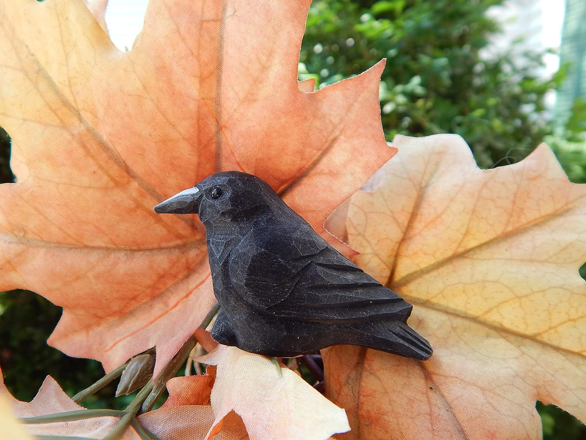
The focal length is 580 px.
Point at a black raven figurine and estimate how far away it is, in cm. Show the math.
Position in the image: (288, 277)
Endpoints: (175, 195), (428, 356)
Apparent size = sqrt((428 - 175)^2 + (356 - 195)^2) = 300 px
True size: about 5.0 cm
Depth = focal length * true size / apparent size = 580 * 5.0 / 300 = 9.7 cm
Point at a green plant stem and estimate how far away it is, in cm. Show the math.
Position in the image: (176, 363)
Endpoints: (140, 412), (218, 303)
Apparent size = sqrt((218 - 140)^2 + (412 - 303)^2) = 134 px
True size: about 2.6 cm
Depth = focal length * true size / apparent size = 580 * 2.6 / 134 = 11.3 cm
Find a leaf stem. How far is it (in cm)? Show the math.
Position in the image: (72, 415)
Endpoints: (22, 420), (123, 412)
Apparent size = sqrt((123 - 22)^2 + (420 - 412)^2) = 101 px
True size: about 1.7 cm
Depth = focal length * true size / apparent size = 580 * 1.7 / 101 = 9.8 cm
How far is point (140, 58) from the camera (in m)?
0.103
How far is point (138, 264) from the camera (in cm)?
11.4
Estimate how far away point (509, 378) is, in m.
0.098
